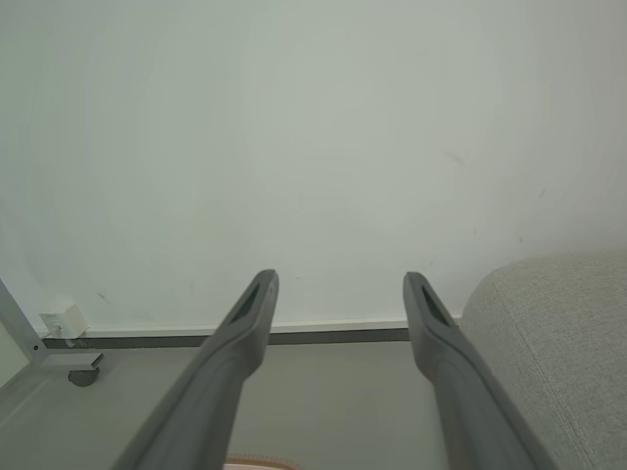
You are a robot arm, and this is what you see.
So how far is point (377, 66) from point (565, 211), in inches? Answer in JSON. Answer: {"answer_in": 17.4}
Depth-wise, which is further back, point (183, 101) or point (488, 80)? Answer in JSON. Answer: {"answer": "point (183, 101)"}
Okay, point (419, 263) versus point (575, 129): which one's closer to the camera? Answer in JSON. Answer: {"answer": "point (575, 129)"}
Kindly provide the distance between point (488, 80) and point (575, 129). (in inches) Answer in JSON. Answer: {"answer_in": 6.9}
What distance is there between point (183, 101) and point (419, 263), in inches? Answer in JSON. Answer: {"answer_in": 22.1}
Depth of point (501, 152) from the viewer, in inches? Answer in JSON. Answer: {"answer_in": 21.8}
Camera-to-point (565, 211) range, in inches? Answer in JSON. Answer: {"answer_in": 22.3}
Tell me the distance between the camera and point (377, 66). (in inches) Answer in JSON. Answer: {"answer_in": 21.6}
